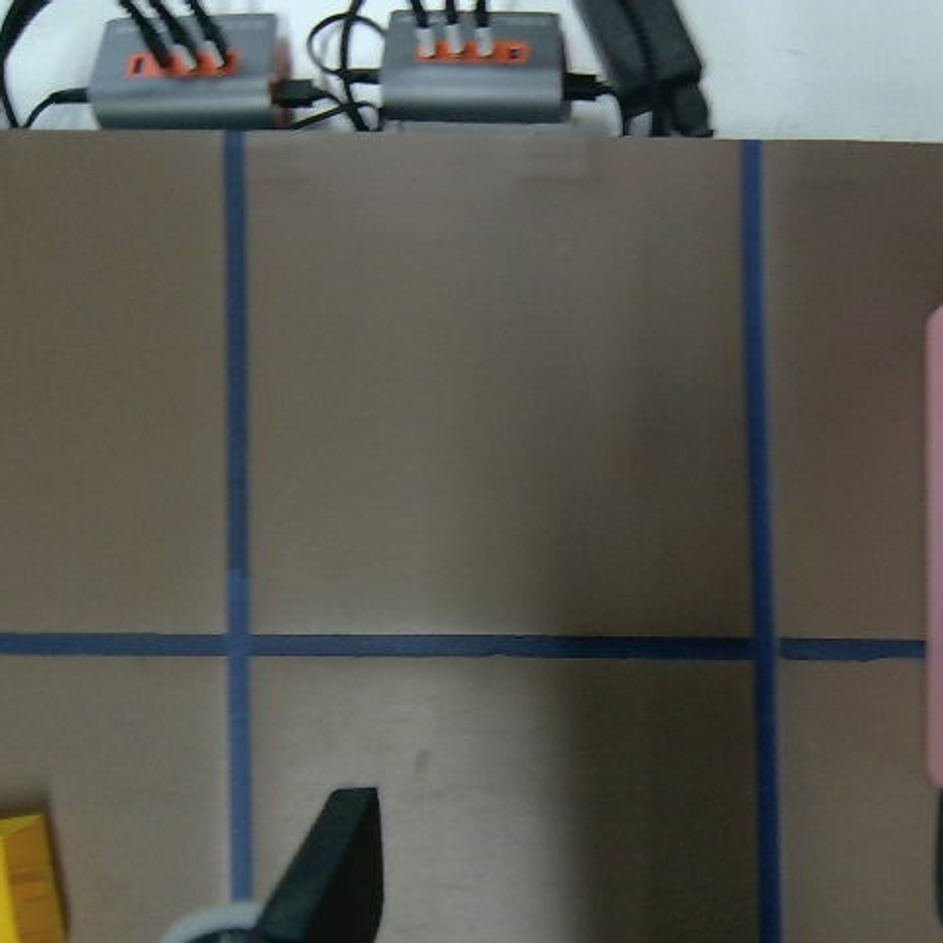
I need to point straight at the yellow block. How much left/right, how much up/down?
Left by 266mm and down by 153mm
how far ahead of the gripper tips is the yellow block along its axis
Approximately 212mm
